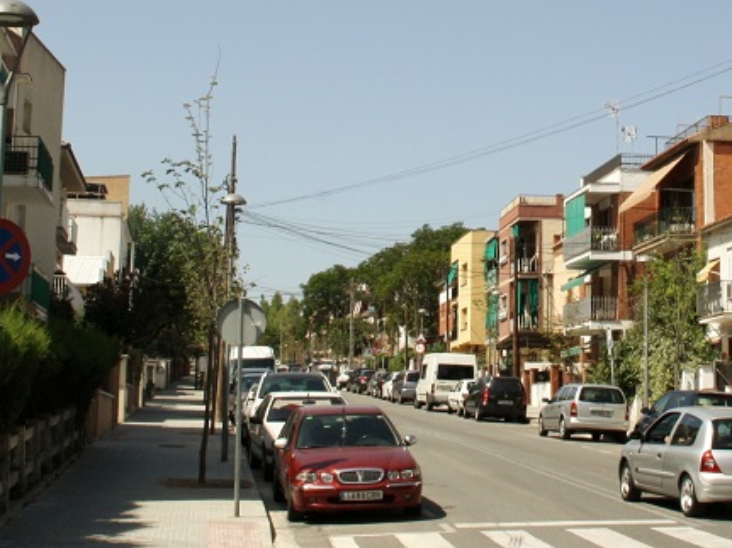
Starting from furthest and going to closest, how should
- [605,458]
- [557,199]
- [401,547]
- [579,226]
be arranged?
1. [557,199]
2. [579,226]
3. [605,458]
4. [401,547]

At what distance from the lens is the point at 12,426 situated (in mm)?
16286

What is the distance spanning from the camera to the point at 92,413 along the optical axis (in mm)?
29127

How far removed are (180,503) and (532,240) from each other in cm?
5404

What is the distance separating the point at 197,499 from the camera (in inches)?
712

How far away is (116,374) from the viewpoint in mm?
39438

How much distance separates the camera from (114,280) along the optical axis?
43.8 meters

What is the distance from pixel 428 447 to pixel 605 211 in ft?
95.3

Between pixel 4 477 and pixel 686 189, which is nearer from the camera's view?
pixel 4 477

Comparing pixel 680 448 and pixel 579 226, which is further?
pixel 579 226

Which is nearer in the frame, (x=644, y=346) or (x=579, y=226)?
(x=644, y=346)

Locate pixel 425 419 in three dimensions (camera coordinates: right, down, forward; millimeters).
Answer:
(2143, 5246, 45107)

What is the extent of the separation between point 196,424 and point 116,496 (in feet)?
68.9

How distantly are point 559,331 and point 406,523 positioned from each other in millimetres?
42169

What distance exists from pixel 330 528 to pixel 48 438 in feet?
19.6

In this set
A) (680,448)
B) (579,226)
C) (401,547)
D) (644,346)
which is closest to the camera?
(401,547)

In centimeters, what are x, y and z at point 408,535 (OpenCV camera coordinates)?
(50, 307, 1477)

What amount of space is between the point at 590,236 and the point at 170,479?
34.0 m

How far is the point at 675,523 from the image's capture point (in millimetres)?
15613

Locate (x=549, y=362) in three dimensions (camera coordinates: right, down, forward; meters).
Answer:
(8.59, 4.15, 58.37)

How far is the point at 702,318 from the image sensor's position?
41.3 metres

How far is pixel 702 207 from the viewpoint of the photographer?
43241mm

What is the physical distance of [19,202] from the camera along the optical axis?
1271 inches
